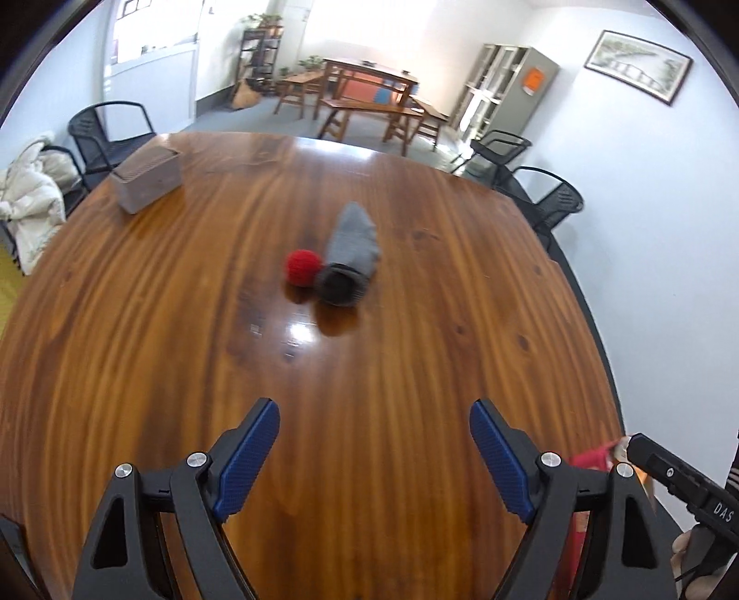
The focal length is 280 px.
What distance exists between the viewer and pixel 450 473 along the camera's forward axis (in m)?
0.236

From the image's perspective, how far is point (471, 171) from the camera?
2.698 m

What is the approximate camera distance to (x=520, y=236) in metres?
0.554

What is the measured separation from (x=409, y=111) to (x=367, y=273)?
291.2cm

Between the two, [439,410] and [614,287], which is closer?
[439,410]

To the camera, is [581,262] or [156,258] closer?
[156,258]

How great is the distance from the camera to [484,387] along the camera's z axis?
0.303m

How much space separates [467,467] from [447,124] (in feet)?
15.327

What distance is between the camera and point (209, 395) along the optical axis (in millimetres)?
210

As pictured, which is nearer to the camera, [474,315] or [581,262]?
[474,315]

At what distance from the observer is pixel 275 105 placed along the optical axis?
2454 millimetres

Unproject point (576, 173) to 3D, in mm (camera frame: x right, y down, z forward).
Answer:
(1652, -1229, 1631)

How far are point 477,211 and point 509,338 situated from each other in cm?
32.5

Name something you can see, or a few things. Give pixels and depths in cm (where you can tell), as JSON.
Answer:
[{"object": "grey knitted hat", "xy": [353, 249], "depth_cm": 27.3}, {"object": "red pom-pom", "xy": [303, 267], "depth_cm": 28.0}, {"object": "grey box", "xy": [145, 183]}]

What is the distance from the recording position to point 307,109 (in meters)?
2.530

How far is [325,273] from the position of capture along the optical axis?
0.268 metres

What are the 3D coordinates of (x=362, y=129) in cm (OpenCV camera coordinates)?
(-11.6, -206.1, 248.9)

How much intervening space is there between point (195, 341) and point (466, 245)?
0.421m
